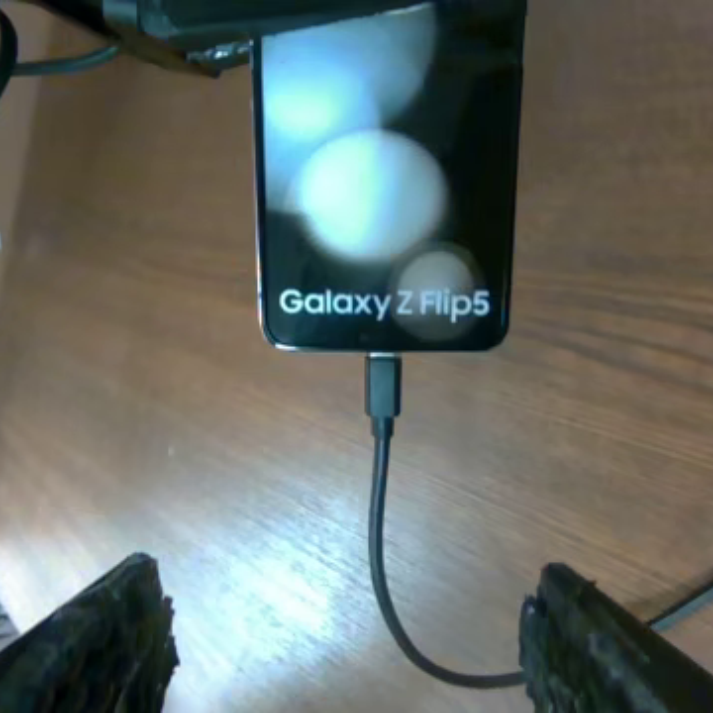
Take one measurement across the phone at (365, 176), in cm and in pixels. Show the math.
Real span ≈ 6.9 cm
Edge pixels: (258, 176), (515, 176)
Apparent span = 515 - 258 = 257 px
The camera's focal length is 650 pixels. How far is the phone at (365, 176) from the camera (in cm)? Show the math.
Distance from the camera = focal length * real span / apparent span = 650 * 6.9 / 257 = 17.5 cm
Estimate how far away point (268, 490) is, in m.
0.394
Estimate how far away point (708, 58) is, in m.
0.244
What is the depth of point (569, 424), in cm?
26.5
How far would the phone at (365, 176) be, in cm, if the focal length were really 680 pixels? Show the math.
Distance from the camera = focal length * real span / apparent span = 680 * 6.9 / 257 = 18.3 cm
